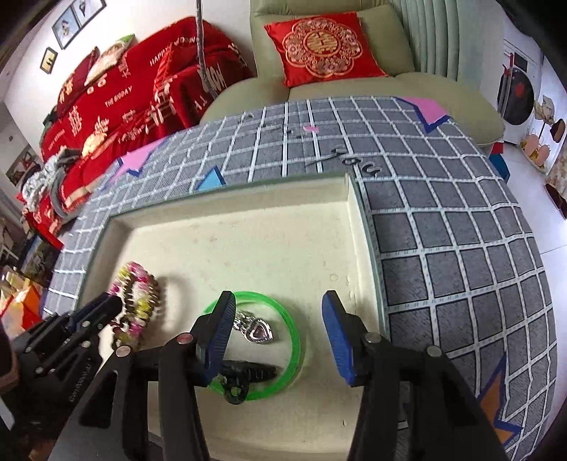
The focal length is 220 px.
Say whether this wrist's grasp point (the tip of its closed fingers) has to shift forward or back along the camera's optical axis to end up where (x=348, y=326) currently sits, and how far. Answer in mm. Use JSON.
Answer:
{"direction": "back", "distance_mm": 46}

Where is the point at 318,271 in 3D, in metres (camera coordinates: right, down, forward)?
(0.031, 0.022, 0.161)

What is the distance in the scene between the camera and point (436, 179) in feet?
0.602

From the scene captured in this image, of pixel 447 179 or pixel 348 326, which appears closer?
pixel 348 326

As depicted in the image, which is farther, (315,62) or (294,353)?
(315,62)

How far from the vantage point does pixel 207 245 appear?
19.6 centimetres

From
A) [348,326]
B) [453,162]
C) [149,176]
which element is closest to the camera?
[348,326]

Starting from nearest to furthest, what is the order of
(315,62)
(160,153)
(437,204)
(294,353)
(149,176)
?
(294,353)
(437,204)
(149,176)
(160,153)
(315,62)

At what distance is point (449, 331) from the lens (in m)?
0.111

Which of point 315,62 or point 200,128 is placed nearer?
point 200,128

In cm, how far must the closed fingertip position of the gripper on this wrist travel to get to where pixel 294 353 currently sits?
3.3

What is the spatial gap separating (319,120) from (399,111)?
0.467ft

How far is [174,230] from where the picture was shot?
21.8 centimetres

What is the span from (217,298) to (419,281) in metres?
0.158

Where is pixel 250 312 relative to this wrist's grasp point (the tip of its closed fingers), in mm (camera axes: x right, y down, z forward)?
(-21, 14, 22)

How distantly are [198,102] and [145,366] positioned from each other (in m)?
0.837

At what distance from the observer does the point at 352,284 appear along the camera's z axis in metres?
0.149

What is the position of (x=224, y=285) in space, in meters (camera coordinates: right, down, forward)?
(-0.043, 0.035, 0.170)

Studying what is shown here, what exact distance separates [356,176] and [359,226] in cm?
8.3

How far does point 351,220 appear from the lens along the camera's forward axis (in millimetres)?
176

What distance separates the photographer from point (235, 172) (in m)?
0.249

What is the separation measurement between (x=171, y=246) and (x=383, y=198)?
21.4cm

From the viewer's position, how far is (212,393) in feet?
0.410

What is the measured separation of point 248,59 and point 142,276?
4.781 ft

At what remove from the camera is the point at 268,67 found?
0.747m

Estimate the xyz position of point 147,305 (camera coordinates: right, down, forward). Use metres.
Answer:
(-0.103, 0.050, 0.146)

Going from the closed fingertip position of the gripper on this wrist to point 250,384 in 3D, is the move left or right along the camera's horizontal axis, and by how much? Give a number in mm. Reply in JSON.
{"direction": "left", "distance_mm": 19}
